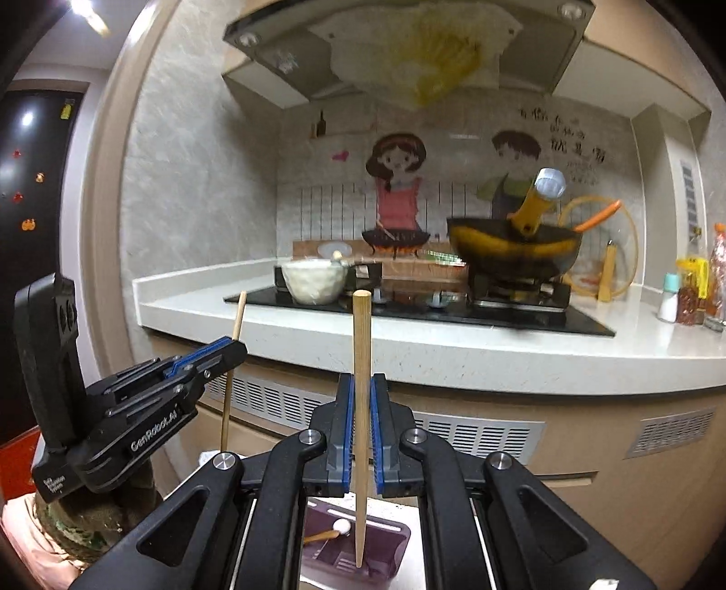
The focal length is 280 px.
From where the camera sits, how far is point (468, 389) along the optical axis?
0.29m

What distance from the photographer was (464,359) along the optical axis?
289 millimetres

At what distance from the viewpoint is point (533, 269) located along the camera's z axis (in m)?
0.42

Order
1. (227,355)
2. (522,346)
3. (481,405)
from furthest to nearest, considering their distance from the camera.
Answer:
(481,405) → (522,346) → (227,355)

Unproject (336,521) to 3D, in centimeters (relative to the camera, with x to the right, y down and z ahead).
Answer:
(-3.1, 27.0, 27.9)

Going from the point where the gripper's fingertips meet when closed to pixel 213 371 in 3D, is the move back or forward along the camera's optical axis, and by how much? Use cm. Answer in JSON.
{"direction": "forward", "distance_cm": 3.0}

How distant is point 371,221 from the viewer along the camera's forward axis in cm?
88.7

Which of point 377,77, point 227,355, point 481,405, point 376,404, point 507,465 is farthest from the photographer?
point 377,77

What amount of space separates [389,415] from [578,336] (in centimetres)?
35.8

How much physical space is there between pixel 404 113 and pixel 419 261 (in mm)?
515

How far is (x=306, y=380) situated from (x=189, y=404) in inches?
11.10

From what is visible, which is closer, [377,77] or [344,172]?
[377,77]

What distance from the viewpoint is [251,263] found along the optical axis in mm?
877

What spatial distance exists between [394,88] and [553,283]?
69.8 cm

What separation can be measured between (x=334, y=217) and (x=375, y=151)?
10.64 inches

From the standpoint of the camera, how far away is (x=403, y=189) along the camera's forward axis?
83.0cm

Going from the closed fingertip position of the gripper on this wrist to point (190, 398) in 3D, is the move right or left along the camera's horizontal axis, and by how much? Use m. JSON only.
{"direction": "left", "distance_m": 0.090}

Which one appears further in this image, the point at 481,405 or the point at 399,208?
the point at 399,208

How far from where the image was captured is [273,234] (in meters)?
1.00

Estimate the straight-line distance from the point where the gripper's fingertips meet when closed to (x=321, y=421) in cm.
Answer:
4.2

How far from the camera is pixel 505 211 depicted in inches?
29.10

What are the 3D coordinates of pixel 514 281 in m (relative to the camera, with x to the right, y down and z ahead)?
(0.311, -0.054, 0.503)

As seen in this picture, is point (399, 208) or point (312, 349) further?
point (399, 208)

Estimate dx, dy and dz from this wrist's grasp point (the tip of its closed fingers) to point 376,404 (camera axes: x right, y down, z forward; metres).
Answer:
(0.005, 0.000, -0.028)

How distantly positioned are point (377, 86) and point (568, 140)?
64.9cm

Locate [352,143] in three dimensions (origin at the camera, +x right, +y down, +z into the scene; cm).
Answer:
(-2.8, -56.7, 84.4)

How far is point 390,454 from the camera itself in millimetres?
75
